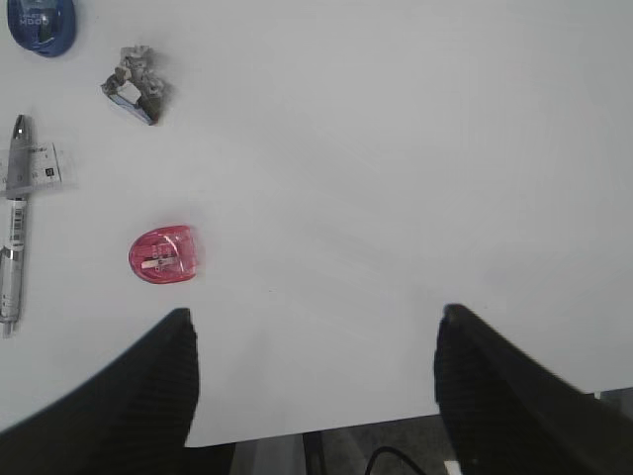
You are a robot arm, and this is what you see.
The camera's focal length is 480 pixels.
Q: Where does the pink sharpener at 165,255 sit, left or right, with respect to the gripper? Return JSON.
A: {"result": "left"}
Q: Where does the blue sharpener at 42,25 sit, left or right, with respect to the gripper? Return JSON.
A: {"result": "left"}
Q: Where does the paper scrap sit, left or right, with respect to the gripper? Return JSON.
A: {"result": "left"}
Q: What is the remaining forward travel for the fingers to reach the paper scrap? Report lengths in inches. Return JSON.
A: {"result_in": 8.5}
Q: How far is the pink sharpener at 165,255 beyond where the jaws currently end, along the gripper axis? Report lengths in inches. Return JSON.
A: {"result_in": 7.2}
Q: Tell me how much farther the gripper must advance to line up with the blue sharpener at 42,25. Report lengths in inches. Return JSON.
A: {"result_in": 9.1}
